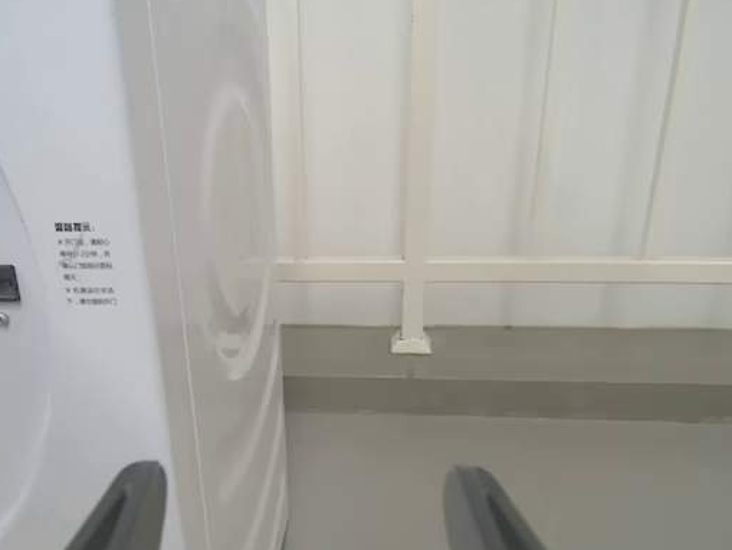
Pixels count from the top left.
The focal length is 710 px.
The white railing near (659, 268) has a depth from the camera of 1199 mm.
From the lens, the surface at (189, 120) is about 430 mm away.
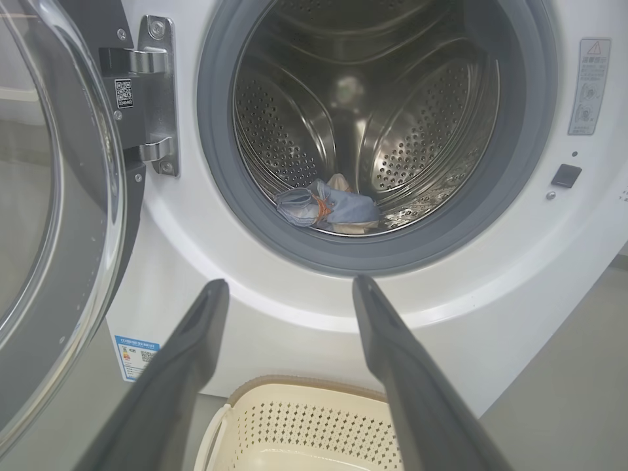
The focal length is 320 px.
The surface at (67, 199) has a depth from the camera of 186 mm.
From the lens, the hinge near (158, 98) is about 273 mm away.
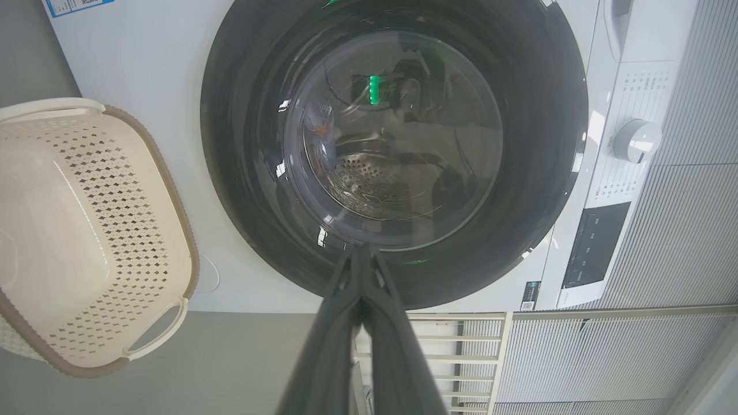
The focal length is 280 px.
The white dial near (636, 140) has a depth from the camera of 333 mm.
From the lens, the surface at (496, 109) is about 341 mm away.
